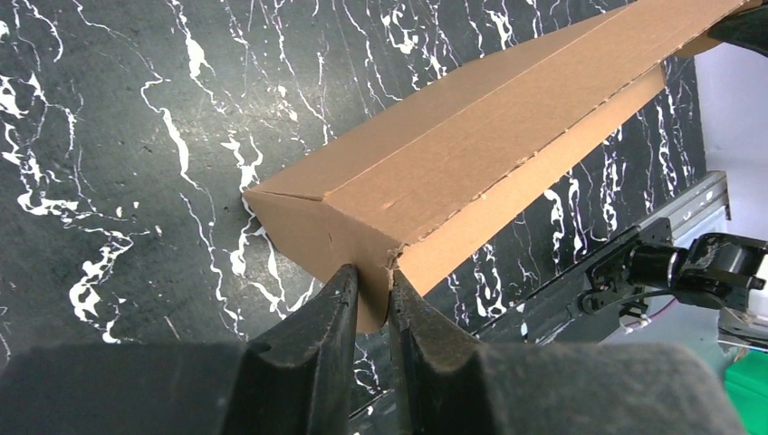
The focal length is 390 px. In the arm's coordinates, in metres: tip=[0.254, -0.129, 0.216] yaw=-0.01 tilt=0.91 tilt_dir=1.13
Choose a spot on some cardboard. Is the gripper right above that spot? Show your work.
Cardboard: pixel (398, 198)
Where the gripper would land: (315, 247)
Offset right in the picture: about 0.008 m
Offset up in the picture: about 0.026 m
Picture right, in the arm's axes = (cos(yaw), sin(yaw)) = (cos(-0.01), sin(-0.01)) = (1.000, -0.010)
Picture up, in the arm's axes = (-sin(yaw), cos(yaw)) = (0.010, 1.000)
Move = offset right * picture right + offset up * picture up = 0.008 * (1.000, -0.010) + 0.026 * (0.010, 1.000) = (0.008, 0.026) m
Target = tip + move = (0.254, -0.129) + (0.008, 0.026) = (0.262, -0.103) m
Distance to move = sqrt(0.008^2 + 0.026^2) = 0.027 m
Lined up (within 0.02 m)? 0.027 >= 0.02, so no
